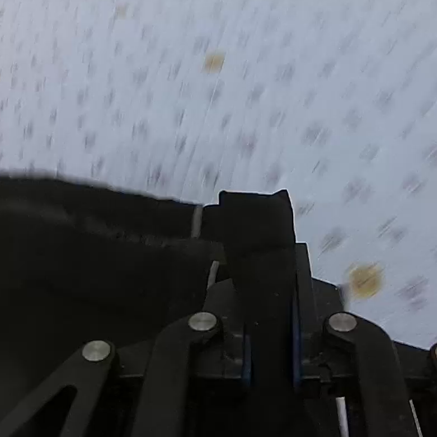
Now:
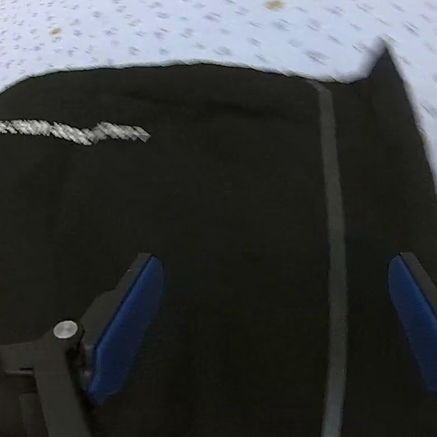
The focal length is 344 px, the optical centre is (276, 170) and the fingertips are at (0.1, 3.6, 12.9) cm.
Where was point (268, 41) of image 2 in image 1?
[195, 114]
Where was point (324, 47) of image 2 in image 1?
[260, 127]
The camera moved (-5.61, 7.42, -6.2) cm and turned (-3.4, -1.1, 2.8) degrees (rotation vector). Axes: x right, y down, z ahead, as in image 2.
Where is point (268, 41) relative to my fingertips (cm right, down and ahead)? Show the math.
In image 1: (195, 114)
Lens distortion: small
Without the rotation = (195, 114) rotated by (3.4, 1.1, -2.8) degrees = (198, 97)
Disparity in x = 198 - 268 = -70 px
Pixels from centre = 198 - 276 = -78 px
Depth = (focal length · move right - pixels from centre · move ahead) / disparity = (344 · (-5.61) - (-78) · (-6.2)) / (-70) = (-1929.84 - 483.6) / (-70) = -2413.44 / (-70) = 34.5 cm
Right of the camera ≈ -0.8 cm
Down from the camera ≈ -13.5 cm
Offset = (right, down, depth) - fingertips = (-0.8, -13.5, 34.5) - (0.1, 3.6, 12.9) = (-0.9, -17.1, 21.6) cm
Between the fingers? no
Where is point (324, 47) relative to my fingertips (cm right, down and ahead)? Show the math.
In image 1: (260, 127)
Lens distortion: too large to triangulate
Depth ≈ 32.5 cm
Right of the camera ≈ 4.8 cm
Down from the camera ≈ -12.2 cm
Offset = (right, down, depth) - fingertips = (4.8, -12.2, 32.5) - (0.1, 3.6, 12.9) = (4.7, -15.8, 19.6) cm
Between the fingers? no
